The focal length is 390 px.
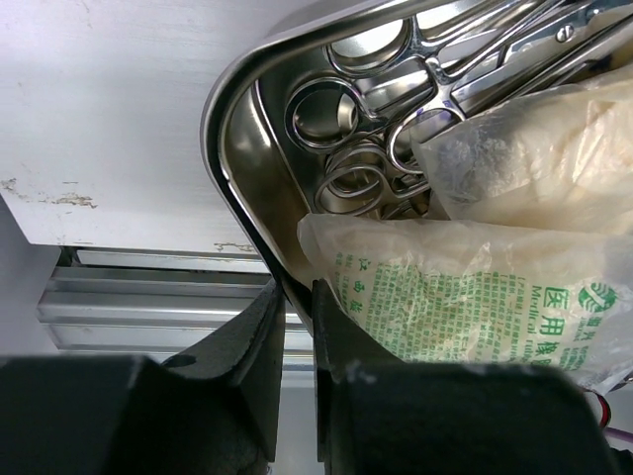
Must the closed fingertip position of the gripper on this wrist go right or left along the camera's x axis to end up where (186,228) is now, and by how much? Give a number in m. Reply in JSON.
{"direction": "left", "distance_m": 0.052}

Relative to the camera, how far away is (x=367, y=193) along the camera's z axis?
0.150 metres

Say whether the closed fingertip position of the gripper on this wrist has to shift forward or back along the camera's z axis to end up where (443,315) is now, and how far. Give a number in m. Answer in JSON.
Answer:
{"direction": "back", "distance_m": 0.026}

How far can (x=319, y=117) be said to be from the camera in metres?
0.132

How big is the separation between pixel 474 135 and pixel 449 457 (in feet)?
0.330

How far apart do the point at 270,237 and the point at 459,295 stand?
0.065m

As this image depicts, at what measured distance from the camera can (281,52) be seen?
0.107 m

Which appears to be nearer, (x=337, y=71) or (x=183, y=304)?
(x=337, y=71)

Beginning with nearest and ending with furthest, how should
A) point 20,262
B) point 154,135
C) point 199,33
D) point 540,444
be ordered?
1. point 540,444
2. point 199,33
3. point 154,135
4. point 20,262

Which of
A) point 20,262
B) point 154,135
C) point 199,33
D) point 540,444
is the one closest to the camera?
point 540,444

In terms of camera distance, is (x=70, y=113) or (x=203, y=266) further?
(x=203, y=266)

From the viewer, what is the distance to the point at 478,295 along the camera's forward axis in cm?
11.9

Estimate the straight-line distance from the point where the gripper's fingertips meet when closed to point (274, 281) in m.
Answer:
0.015

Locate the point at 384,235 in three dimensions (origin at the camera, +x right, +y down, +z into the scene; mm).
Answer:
(22, -2, 122)

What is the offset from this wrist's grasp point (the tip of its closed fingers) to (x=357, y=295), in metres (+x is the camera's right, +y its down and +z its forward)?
(0.019, 0.000, -0.024)

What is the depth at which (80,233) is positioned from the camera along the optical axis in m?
0.175

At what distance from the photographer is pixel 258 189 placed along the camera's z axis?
13.6cm

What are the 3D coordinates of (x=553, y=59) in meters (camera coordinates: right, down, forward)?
(0.072, -0.055, 0.116)

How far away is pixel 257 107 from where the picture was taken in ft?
0.426

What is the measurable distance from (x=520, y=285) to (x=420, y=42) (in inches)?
3.09

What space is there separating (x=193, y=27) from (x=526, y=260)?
0.122 metres

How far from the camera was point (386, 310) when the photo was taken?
0.410ft

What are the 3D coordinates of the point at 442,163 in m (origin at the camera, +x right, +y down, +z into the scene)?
(0.039, -0.024, 0.118)

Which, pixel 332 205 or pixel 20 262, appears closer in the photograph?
pixel 332 205

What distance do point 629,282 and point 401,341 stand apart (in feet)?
0.225

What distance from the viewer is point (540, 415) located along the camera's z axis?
0.030 metres

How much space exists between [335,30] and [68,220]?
138 millimetres
